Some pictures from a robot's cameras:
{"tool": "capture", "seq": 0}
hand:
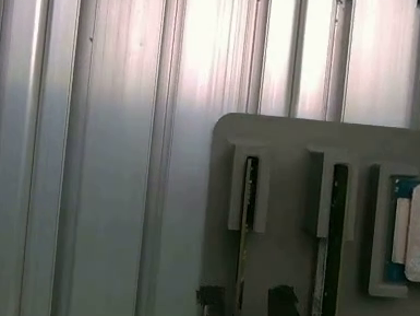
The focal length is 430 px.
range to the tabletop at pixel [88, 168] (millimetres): 201
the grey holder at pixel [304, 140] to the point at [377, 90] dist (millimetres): 44
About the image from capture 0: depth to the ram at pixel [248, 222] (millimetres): 178
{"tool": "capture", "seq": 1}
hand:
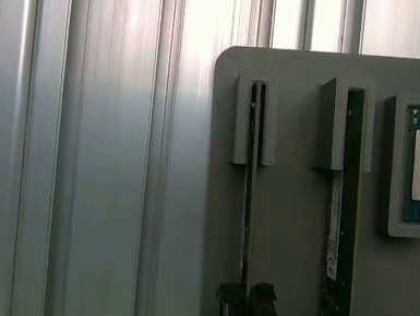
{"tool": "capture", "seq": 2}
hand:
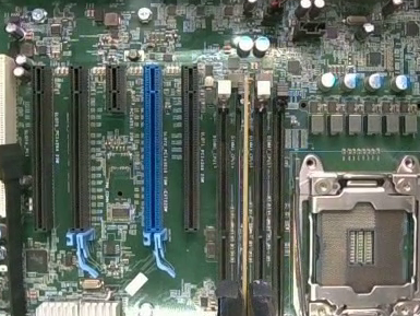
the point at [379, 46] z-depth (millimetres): 240
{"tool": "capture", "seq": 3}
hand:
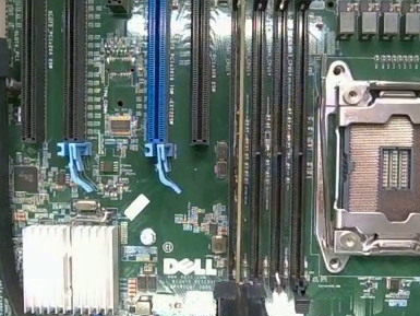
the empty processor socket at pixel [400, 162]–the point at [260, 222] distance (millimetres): 74
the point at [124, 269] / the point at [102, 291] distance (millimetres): 15
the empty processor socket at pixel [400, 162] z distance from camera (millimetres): 206
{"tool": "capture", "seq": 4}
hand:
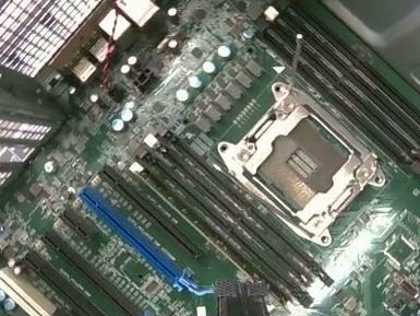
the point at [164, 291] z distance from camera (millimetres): 302
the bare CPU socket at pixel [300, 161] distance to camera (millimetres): 296
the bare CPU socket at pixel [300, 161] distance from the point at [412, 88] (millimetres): 94
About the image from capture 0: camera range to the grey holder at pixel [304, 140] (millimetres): 197
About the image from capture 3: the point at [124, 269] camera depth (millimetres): 213
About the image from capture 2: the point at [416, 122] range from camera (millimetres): 233
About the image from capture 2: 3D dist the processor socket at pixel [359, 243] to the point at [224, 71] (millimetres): 122
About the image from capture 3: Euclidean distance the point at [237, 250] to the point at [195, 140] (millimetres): 56
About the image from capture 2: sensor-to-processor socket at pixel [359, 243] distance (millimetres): 238
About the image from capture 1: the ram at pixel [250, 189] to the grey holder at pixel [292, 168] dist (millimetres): 23
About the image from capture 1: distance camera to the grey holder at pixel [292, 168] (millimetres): 183
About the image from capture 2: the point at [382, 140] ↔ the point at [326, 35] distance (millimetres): 67
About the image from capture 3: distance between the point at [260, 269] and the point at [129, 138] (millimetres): 91
